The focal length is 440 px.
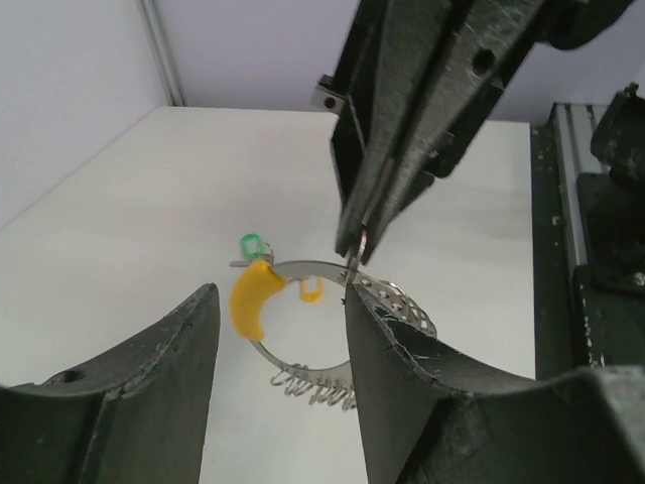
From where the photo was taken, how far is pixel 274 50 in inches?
31.32

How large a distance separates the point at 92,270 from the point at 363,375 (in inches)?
19.49

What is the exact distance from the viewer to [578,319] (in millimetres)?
415

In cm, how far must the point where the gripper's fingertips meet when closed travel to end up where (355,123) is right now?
8.8

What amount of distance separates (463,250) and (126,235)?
0.423 m

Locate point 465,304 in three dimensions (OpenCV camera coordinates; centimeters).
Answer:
(13.8, 6.1, 43.6)

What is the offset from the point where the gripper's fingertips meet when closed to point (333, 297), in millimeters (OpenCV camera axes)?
(24, 40, 305)

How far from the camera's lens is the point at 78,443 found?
5.1cm

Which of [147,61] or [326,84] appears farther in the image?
[147,61]

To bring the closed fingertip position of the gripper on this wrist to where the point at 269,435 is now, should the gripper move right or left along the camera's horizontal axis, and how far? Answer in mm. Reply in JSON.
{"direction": "left", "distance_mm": 29}

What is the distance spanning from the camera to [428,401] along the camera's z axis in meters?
0.064

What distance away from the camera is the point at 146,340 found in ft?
0.301

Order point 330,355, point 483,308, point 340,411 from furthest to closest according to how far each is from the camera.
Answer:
point 483,308 > point 330,355 > point 340,411

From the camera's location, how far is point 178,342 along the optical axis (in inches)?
3.58

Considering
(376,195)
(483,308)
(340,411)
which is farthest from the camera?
(483,308)

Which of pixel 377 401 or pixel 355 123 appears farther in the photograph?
pixel 355 123

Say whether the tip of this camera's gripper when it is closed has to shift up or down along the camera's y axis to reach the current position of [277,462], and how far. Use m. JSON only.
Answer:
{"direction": "down", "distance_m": 0.151}

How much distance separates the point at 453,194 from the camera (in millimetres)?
573

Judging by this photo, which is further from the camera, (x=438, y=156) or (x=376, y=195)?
(x=438, y=156)

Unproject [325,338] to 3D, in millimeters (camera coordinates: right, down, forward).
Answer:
(2, 92, 416)

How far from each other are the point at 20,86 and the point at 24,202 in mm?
170

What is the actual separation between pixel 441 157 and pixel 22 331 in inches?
18.69

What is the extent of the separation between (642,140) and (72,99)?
2.483ft

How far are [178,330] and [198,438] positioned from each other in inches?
1.21

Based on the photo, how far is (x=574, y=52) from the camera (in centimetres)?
66.8

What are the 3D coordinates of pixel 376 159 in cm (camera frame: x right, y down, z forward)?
(1.8, -2.9, 15.3)

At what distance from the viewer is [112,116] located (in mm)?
769
